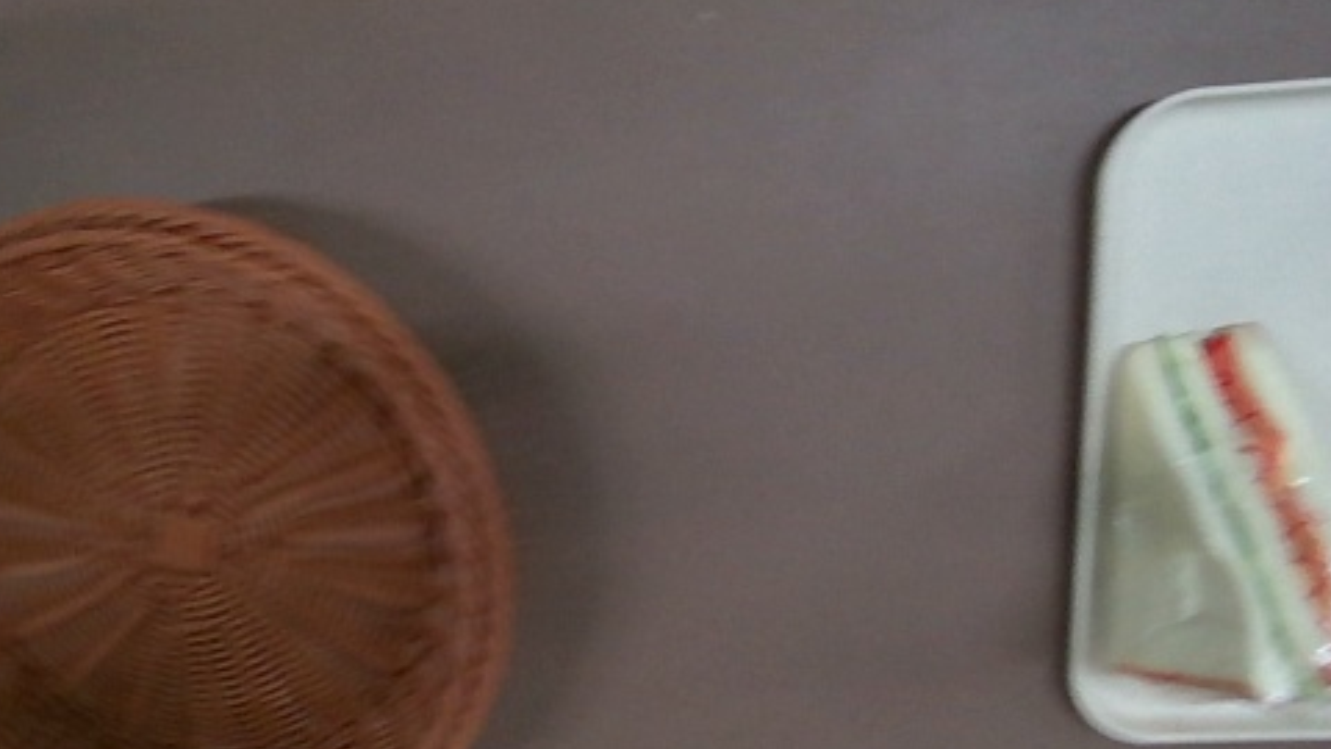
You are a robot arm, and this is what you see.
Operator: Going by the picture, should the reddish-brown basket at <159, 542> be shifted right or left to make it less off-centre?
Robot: Right.
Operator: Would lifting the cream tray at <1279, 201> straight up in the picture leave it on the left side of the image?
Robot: No.
